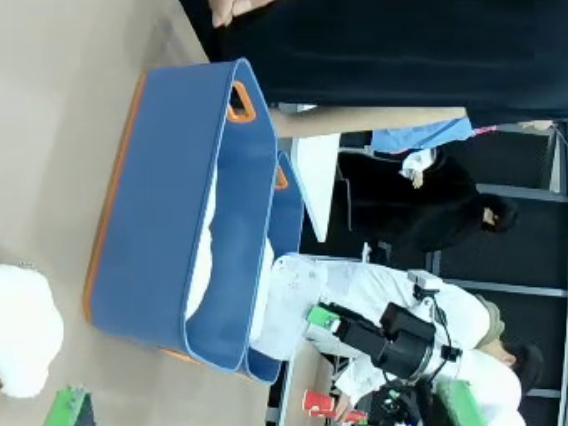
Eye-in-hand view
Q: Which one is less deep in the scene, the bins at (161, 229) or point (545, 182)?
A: The bins at (161, 229).
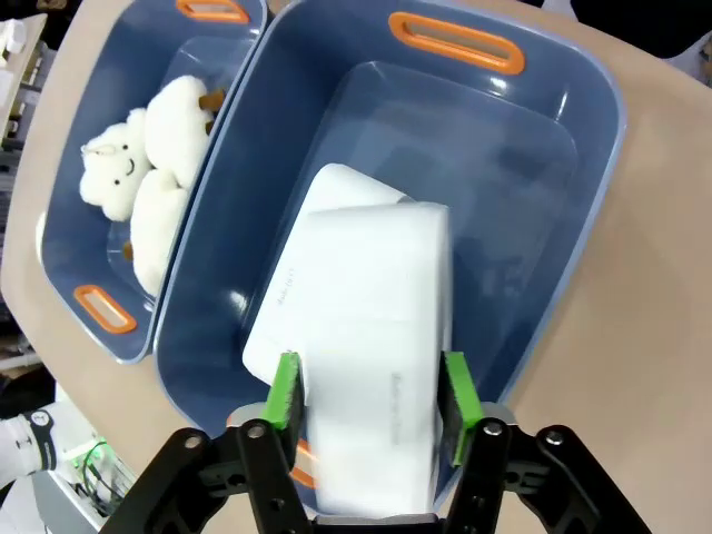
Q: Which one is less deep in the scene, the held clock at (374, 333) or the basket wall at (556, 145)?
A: The held clock.
